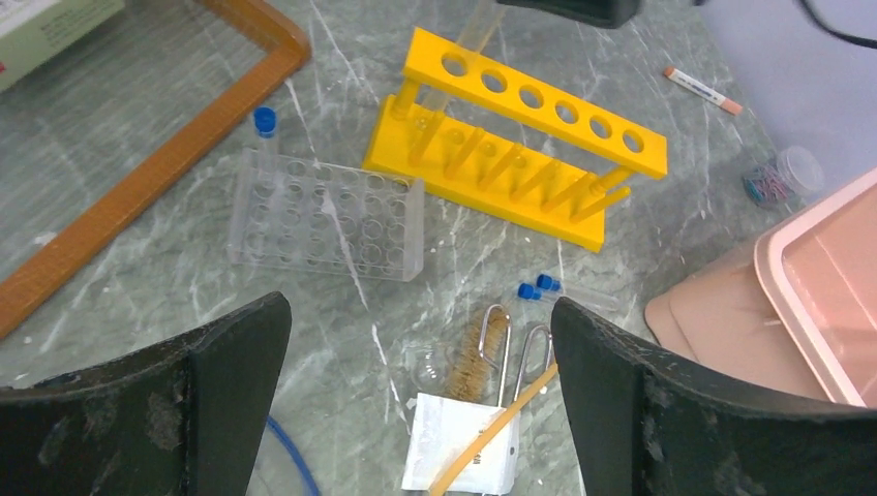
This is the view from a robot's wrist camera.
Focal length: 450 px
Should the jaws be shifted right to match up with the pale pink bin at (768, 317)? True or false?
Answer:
true
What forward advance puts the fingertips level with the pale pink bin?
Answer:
79 mm
